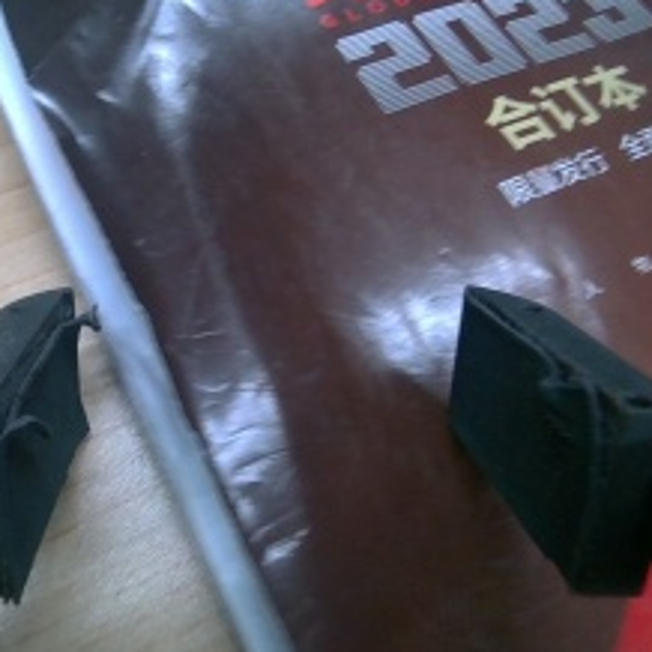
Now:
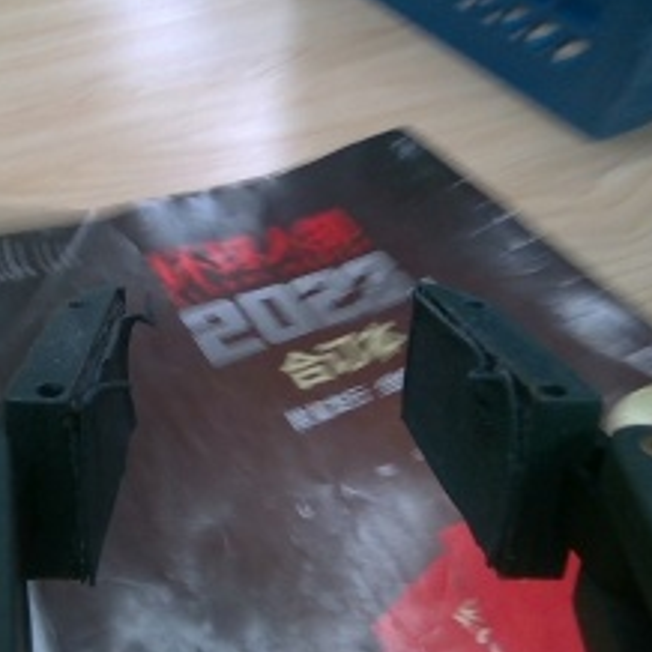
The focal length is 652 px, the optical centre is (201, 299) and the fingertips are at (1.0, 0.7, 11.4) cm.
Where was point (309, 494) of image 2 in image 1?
[533, 291]
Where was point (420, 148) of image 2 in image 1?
out of view
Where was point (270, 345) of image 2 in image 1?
[464, 86]
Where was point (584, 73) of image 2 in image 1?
out of view
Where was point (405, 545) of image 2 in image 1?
out of view
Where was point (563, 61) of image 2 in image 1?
out of view
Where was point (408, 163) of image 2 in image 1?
out of view
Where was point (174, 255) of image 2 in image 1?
out of view
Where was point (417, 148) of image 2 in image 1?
out of view
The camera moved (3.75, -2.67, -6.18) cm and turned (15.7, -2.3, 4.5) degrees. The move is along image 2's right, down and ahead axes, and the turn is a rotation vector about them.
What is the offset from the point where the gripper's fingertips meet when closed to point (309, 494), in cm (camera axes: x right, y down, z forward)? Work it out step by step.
Match in image 1: (533, 291)
Lens distortion: small
With the camera's turn undone = (533, 291) rotated by (-15.7, 2.3, -4.5) degrees = (583, 446)
Disparity in x = 583 − 309 = 274 px
Pixels from centre = 583 − 201 = 382 px
Depth = (focal length × move right − pixels from centre × move ahead) / disparity = (652 × 3.75 − 382 × (-6.18)) / 274 = (2445 − (-2360.76)) / 274 = 4805.76 / 274 = 17.5 cm
Right of the camera = (x − centre x) × depth / focal length = (309 − 201) × 17.5 / 652 = 2.9 cm
Down from the camera = (y − centre y) × depth / focal length = (494 − 299) × 17.5 / 652 = 5.2 cm
Offset = (right, down, depth) − fingertips = (2.9, 5.2, 17.5) − (1.0, 0.7, 11.4) = (1.9, 4.5, 6.1) cm
Would closing now pinch that exact spot? no
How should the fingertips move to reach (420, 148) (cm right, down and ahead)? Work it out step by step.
Match in image 1: out of view, so can't triangulate
Depth ≈ 27.7 cm
Right of the camera = (x − centre x) × depth / focal length = (420 − 201) × 27.7 / 652 = 9.3 cm
Down from the camera = (y − centre y) × depth / focal length = (148 − 299) × 27.7 / 652 = -6.4 cm
Offset = (right, down, depth) − fingertips = (9.3, -6.4, 27.7) − (1.0, 0.7, 11.4) = (8.3, -7.1, 16.3) cm
Would closing now pinch that exact spot? no
